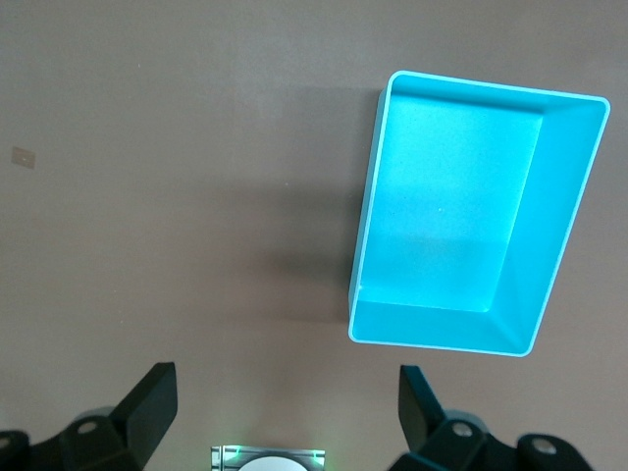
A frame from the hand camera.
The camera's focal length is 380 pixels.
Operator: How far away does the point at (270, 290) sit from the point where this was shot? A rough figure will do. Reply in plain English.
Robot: The camera is separated from the point at (270, 290) by 56 cm.
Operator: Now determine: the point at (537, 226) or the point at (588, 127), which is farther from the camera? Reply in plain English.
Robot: Comparing the point at (588, 127) and the point at (537, 226), the more distant object is the point at (537, 226).
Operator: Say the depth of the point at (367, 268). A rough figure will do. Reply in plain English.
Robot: Measured from the camera, the point at (367, 268) is 56 cm away.
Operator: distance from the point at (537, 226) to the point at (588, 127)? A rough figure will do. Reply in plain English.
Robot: The point at (537, 226) and the point at (588, 127) sit about 13 cm from each other.
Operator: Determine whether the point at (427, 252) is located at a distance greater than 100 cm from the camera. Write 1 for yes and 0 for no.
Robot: 0
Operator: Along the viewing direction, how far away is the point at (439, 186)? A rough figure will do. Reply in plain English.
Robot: From the lens, the point at (439, 186) is about 52 cm away.
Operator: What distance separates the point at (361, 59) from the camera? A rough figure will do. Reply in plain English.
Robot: Measured from the camera, the point at (361, 59) is 47 cm away.
